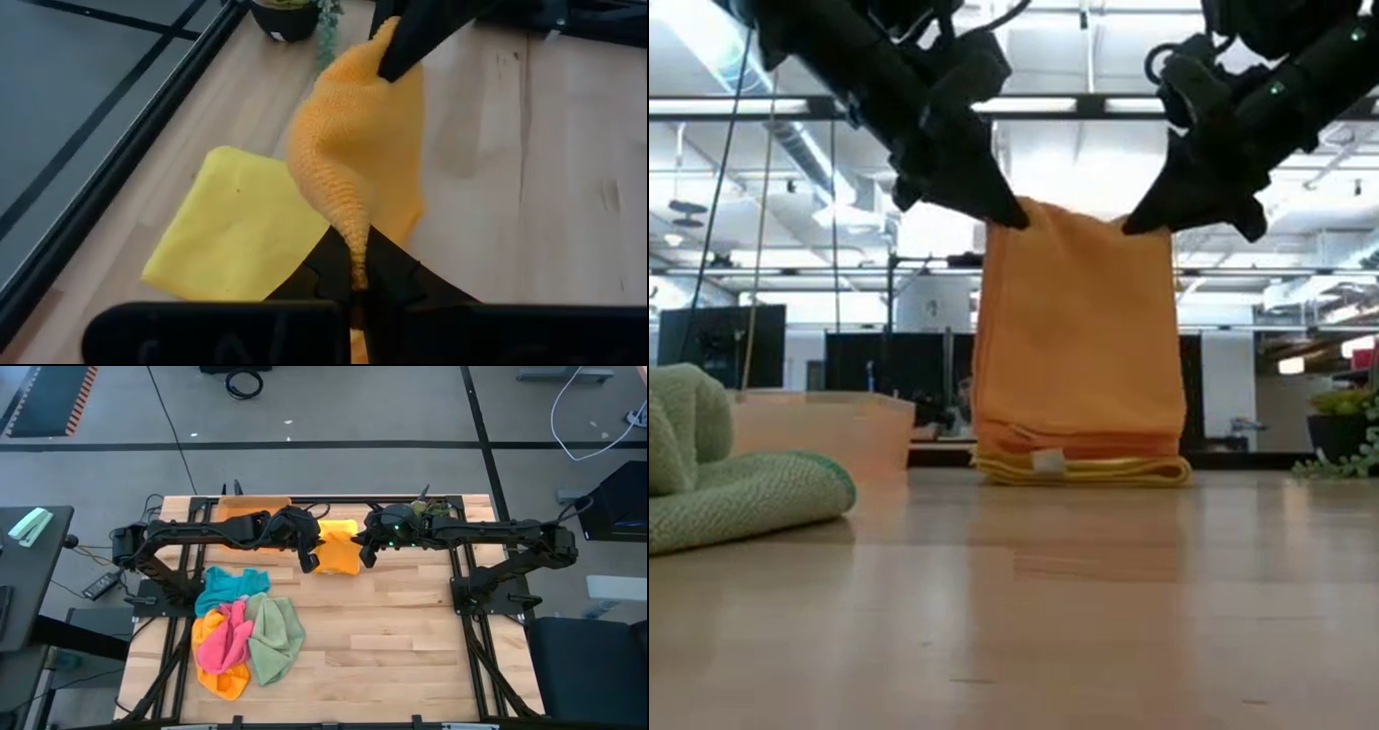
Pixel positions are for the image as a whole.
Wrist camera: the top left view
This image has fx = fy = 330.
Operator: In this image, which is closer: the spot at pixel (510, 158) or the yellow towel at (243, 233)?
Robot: The yellow towel at (243, 233)
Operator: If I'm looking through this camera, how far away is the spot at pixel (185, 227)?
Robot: 29.0cm
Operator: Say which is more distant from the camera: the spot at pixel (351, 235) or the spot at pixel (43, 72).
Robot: The spot at pixel (43, 72)
